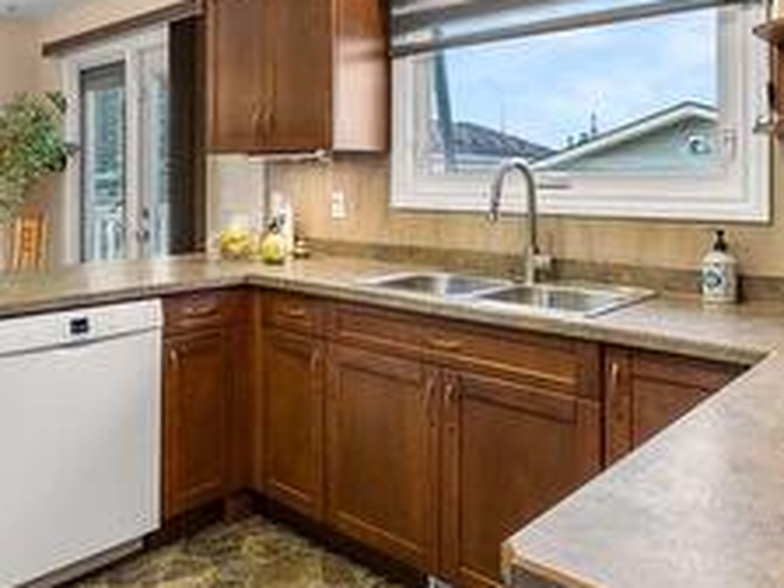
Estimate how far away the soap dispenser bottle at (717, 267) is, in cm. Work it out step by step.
Opposite edges: (719, 229), (719, 304)
True span: about 21.6 cm
Apparent span = 304 - 229 = 75 px
Focal length: about 750 px
Depth = focal length * true span / apparent span = 750 * 21.6 / 75 = 216.0 cm
